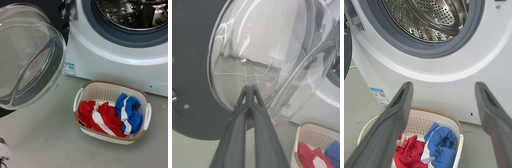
the surface at (354, 86) → the surface at (397, 156) length (cm) = 69.3
depth of the surface at (484, 11) (cm) = 33.5
camera depth of the surface at (357, 103) (cm) = 88.6
